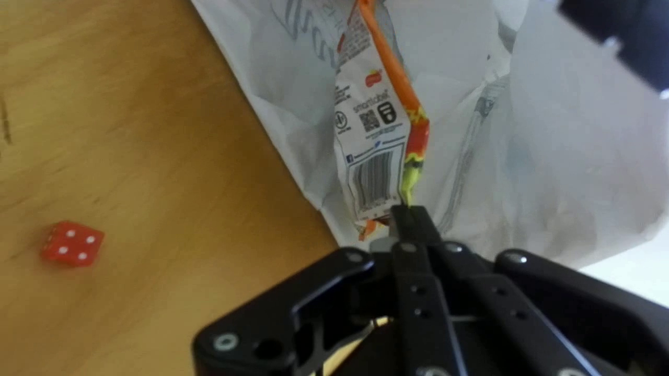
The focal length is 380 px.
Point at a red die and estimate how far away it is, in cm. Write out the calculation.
Pixel: (72, 243)
Opposite edges: (65, 265), (79, 223)
Apparent size = √((79 − 65)² + (265 − 223)²) = 44 px
Real size ≈ 1.7 cm
Depth = focal length × real size / apparent size = 380 × 1.7 / 44 = 14.7 cm
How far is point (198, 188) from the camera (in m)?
0.212
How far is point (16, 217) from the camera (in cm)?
14.9
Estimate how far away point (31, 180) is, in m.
0.154
